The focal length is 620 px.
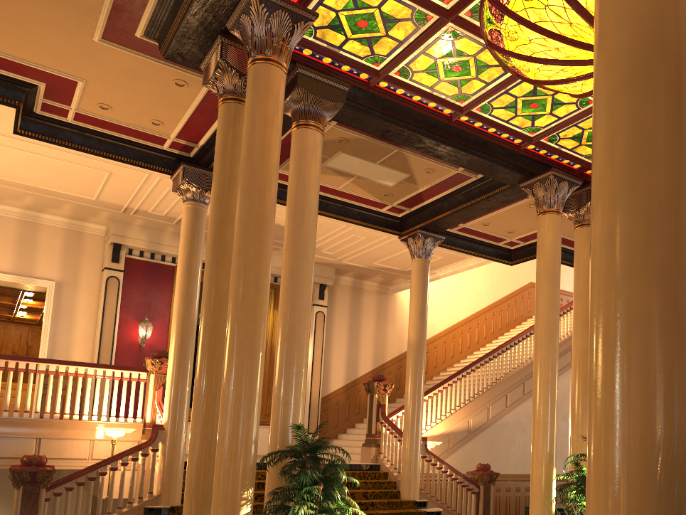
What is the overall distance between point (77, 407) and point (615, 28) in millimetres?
9251

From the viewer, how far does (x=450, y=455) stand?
12719 mm

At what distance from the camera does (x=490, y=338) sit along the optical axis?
19.0m

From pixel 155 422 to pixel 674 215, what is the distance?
9283 millimetres

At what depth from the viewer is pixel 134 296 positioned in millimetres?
13837

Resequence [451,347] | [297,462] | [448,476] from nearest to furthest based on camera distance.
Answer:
[297,462], [448,476], [451,347]

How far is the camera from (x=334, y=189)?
36.1 feet

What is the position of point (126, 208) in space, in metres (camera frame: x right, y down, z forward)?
(-4.25, -0.89, 12.96)

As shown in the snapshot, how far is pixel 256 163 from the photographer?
5855mm

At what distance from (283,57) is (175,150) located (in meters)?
4.30

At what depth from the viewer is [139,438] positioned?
977 cm

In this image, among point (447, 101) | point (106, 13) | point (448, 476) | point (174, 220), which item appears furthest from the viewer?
point (174, 220)

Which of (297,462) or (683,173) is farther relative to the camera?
(297,462)

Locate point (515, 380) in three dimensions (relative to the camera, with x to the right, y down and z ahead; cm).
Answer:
(409, 285, 1401)

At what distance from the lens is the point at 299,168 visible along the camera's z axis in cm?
708

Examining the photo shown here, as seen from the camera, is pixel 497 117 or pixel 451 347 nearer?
pixel 497 117

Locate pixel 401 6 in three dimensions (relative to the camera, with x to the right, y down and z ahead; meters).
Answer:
(0.56, -2.41, 6.59)

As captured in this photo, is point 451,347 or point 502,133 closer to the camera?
point 502,133

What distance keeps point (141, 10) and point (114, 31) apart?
1.83 ft

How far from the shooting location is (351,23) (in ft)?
22.6

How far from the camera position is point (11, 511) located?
53.4ft

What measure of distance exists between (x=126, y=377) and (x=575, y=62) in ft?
25.3

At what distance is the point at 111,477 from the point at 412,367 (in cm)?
533
